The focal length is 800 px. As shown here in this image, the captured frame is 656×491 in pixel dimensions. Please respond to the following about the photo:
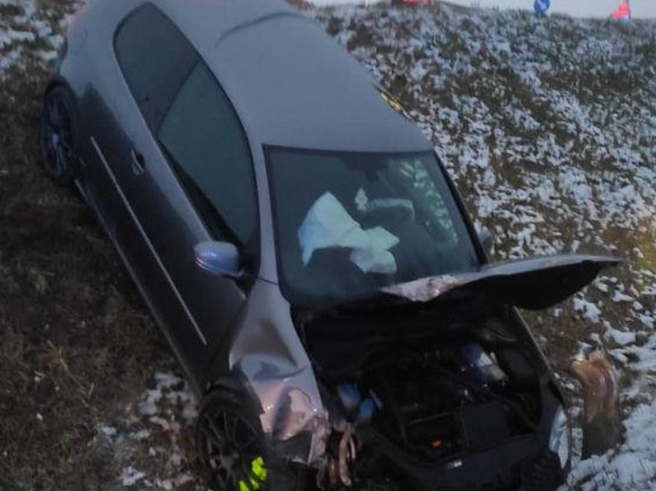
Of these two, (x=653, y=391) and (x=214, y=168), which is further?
(x=653, y=391)

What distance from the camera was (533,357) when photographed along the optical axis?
4.31 meters

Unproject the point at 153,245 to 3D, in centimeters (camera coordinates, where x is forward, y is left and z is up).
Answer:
(471, 104, 0)

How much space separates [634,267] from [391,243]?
5291mm

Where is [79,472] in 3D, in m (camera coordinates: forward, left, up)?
(4.09, 1.31, -1.20)

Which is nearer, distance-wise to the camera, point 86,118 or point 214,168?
point 214,168

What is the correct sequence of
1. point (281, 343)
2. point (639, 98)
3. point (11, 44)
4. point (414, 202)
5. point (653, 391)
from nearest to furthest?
point (281, 343) → point (414, 202) → point (653, 391) → point (11, 44) → point (639, 98)

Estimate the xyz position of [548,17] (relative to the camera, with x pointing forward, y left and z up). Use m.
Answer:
(14.95, -3.93, 4.10)

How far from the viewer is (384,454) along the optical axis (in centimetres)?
364

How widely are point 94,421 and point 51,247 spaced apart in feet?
5.32

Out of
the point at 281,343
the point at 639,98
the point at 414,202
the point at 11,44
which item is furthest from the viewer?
the point at 639,98

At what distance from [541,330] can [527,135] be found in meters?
4.18

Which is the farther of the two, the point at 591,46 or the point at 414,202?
the point at 591,46

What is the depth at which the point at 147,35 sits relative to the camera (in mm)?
5299

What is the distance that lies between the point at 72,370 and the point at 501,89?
8.30 metres

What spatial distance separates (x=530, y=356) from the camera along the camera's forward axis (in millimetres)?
4314

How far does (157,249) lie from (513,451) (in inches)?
89.0

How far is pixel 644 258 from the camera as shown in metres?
9.05

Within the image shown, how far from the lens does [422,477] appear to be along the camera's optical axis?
3.59 meters

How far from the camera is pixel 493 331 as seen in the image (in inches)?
172

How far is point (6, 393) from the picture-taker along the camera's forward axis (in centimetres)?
436

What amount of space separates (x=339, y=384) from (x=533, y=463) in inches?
38.7

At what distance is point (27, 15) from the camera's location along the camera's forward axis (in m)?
8.72
